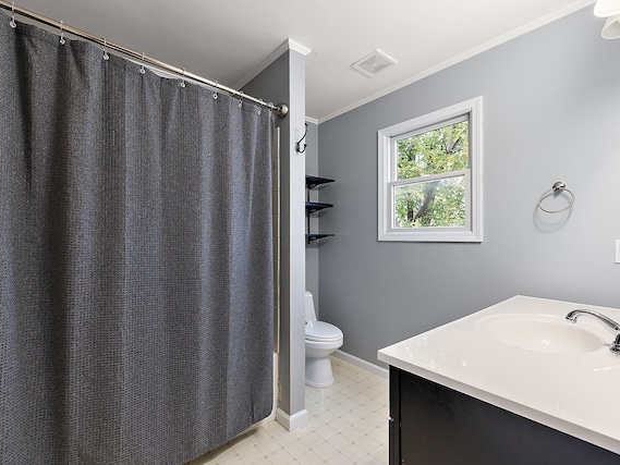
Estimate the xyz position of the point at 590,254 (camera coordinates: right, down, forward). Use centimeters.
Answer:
(137, 11, 143)

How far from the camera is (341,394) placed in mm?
2103

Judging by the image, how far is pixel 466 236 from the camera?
186cm

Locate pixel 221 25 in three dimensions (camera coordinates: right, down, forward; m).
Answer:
(-0.49, -1.14, 1.59)

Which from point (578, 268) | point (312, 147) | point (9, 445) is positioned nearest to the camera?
point (9, 445)

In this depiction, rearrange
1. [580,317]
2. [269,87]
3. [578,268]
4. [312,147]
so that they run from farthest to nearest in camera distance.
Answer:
1. [312,147]
2. [269,87]
3. [578,268]
4. [580,317]

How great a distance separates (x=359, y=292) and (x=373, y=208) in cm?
74

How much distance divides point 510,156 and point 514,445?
1568mm

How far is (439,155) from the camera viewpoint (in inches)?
82.7

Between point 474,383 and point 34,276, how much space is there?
4.72 ft

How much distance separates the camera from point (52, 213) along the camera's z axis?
1.07m

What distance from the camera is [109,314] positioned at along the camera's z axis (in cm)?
114

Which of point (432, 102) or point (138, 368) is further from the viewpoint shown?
point (432, 102)

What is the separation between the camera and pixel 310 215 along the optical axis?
2920 millimetres

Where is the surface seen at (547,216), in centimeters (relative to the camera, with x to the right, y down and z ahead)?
(126, -9, 155)

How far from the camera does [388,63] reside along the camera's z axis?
1.96m

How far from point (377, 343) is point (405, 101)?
1.92 m

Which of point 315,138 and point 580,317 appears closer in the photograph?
point 580,317

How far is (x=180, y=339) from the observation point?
133 centimetres

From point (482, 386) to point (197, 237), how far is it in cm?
123

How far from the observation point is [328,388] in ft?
7.22

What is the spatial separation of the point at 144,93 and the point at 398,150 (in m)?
1.84

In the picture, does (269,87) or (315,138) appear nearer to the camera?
(269,87)
